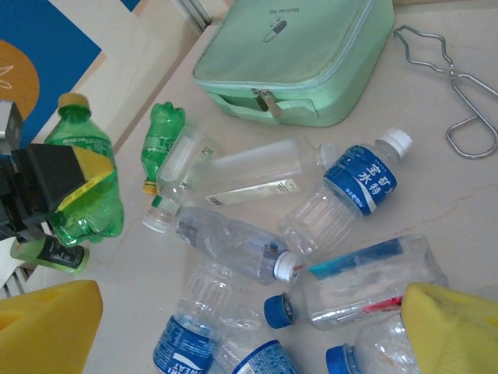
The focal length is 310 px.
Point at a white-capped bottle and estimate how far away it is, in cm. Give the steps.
Position in the image: (360, 179)
Endpoints: (295, 247), (405, 133)
Size in pixels = sqrt((405 - 295)^2 + (247 - 133)^2) = 158 px
True size: about 16.1 cm
Depth = focal length * true size / size in pixels = 310 * 16.1 / 158 = 31.6 cm
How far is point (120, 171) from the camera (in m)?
0.633
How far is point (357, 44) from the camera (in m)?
0.359
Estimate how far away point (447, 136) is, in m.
0.325
